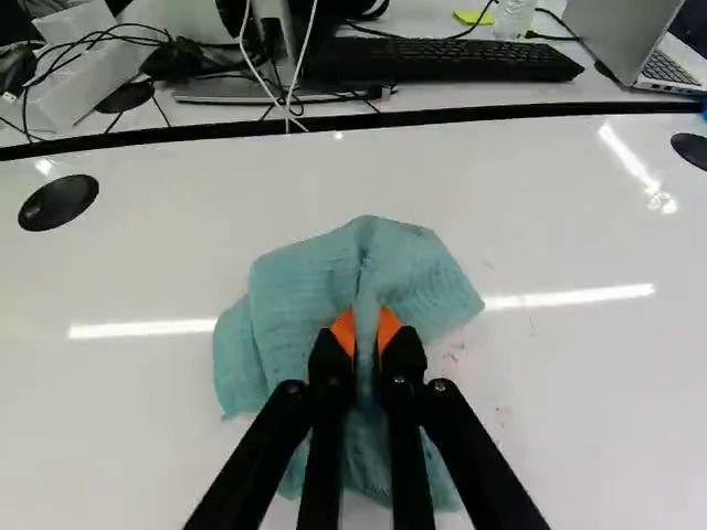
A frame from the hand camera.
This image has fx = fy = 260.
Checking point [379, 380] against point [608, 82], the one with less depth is point [379, 380].
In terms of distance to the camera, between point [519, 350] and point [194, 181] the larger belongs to point [194, 181].
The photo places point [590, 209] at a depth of 286 mm.
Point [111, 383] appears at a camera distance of 192 mm.
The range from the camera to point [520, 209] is 286 mm.
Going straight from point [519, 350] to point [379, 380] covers 143 mm.
